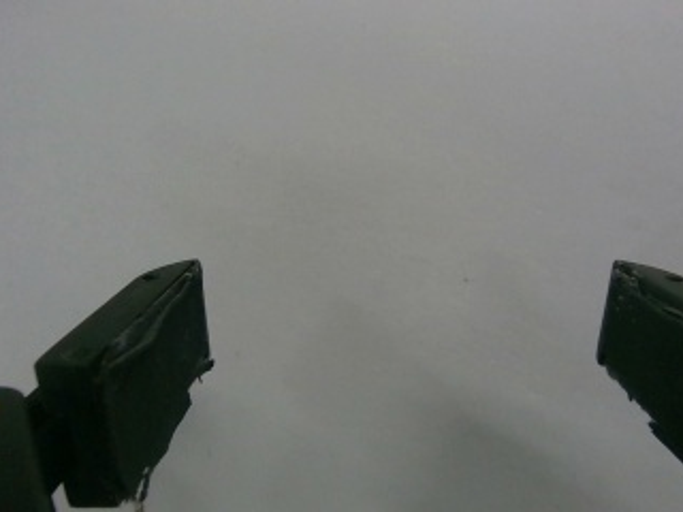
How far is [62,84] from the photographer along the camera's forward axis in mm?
185

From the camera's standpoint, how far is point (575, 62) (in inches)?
8.40

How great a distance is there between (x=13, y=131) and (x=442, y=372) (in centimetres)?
17.1

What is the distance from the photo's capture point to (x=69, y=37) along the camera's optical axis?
201 millimetres

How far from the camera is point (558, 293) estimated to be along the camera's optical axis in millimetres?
149

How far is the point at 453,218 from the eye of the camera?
162mm

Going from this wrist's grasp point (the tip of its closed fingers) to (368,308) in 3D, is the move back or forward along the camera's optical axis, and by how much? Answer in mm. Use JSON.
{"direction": "forward", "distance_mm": 30}

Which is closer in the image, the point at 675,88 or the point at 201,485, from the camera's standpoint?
the point at 201,485

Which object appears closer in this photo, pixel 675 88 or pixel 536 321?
pixel 536 321

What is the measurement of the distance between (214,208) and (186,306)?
7.9 centimetres

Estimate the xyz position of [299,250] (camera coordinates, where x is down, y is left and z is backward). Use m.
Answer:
(-0.002, 0.013, -0.151)

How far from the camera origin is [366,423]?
12.5 centimetres

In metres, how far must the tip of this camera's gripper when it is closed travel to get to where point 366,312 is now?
0.032

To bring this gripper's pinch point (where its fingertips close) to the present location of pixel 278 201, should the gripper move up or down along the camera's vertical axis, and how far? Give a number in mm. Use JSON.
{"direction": "up", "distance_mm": 25}

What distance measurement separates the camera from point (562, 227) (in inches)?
6.42

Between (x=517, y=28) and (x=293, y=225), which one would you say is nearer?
(x=293, y=225)

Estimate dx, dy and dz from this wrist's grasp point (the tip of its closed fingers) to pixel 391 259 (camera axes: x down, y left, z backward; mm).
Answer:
(-5, -3, -40)

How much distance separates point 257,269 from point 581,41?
7.76 inches

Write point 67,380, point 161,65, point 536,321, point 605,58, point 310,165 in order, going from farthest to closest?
point 605,58
point 161,65
point 310,165
point 536,321
point 67,380

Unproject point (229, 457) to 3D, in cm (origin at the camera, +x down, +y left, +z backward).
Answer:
(5.1, 2.8, -11.9)

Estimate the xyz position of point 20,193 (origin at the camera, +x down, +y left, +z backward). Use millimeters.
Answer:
(-21, 106, -157)

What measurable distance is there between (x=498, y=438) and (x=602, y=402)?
0.115 ft

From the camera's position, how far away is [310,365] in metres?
0.132

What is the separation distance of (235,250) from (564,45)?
188 mm

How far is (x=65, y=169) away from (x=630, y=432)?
198 millimetres

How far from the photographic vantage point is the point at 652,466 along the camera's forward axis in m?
0.123

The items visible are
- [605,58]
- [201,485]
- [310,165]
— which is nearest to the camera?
[201,485]
